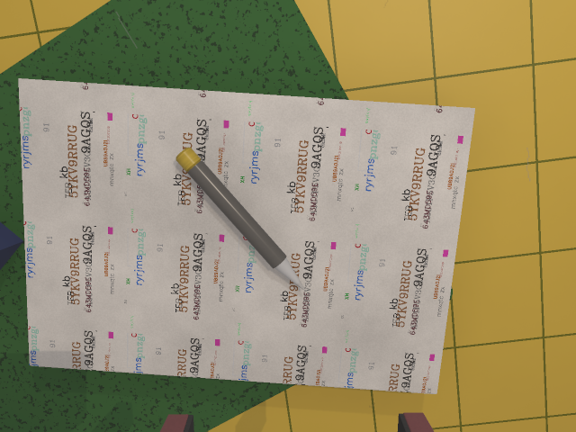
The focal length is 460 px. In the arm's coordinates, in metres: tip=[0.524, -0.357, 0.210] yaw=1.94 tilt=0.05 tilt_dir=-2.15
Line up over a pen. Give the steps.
Pen: pixel (236, 213)
Spot straight below the gripper: (296, 292)
Offset right in the picture ≈ -0.032 m
Offset up in the picture ≈ 0.046 m
Picture right, in the arm's axes = (cos(yaw), sin(yaw)) = (cos(1.94), sin(1.94)) = (-0.361, 0.933)
Picture up, in the arm's axes = (-sin(yaw), cos(yaw)) = (-0.933, -0.361)
Move = offset right × picture right + offset up × picture up = -0.032 × (-0.361, 0.933) + 0.046 × (-0.933, -0.361) = (-0.031, -0.046) m
Goal = tip + move = (0.524, -0.357) + (-0.031, -0.046) = (0.493, -0.403) m
Distance to move = √((-0.031)² + (-0.046)²) = 0.055 m
Lined up before moving (within 0.02 m)? 0.055 ≥ 0.02, so no
